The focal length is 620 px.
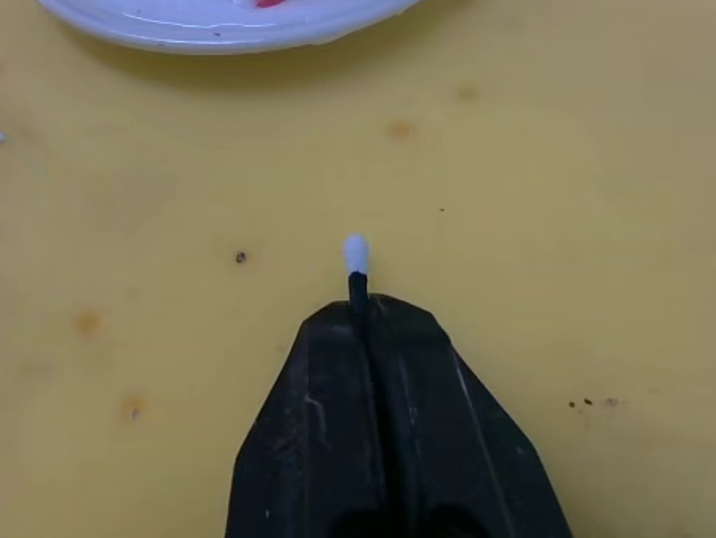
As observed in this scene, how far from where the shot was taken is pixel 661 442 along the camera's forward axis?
9.6 centimetres

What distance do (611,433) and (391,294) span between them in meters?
0.040

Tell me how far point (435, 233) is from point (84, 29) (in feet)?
0.306

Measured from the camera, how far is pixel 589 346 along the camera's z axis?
0.344 feet

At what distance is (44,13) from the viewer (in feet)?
0.508

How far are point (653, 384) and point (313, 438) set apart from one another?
62mm

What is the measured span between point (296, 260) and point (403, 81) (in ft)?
0.176

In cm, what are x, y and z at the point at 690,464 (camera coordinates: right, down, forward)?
(4.9, 2.9, 9.4)

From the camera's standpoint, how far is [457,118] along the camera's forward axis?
0.438 ft

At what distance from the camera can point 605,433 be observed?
0.318ft

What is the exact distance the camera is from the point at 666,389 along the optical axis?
101mm

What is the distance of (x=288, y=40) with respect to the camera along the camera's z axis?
0.130m

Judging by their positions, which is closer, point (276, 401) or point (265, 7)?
point (276, 401)

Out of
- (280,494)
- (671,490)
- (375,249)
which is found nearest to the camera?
(280,494)

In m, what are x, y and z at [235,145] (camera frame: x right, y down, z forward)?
(-0.026, -0.026, 0.130)

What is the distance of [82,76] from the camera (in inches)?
5.59

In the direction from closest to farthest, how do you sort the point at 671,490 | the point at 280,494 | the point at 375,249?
1. the point at 280,494
2. the point at 671,490
3. the point at 375,249

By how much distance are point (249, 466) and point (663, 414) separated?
6.7 centimetres

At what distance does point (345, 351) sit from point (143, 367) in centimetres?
4.2

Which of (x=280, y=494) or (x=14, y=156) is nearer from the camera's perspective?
(x=280, y=494)

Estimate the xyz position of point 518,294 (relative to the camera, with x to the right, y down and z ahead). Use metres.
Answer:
(0.028, 0.005, 0.110)

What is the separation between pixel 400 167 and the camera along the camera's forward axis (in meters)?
0.126

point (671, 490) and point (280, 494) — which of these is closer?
point (280, 494)
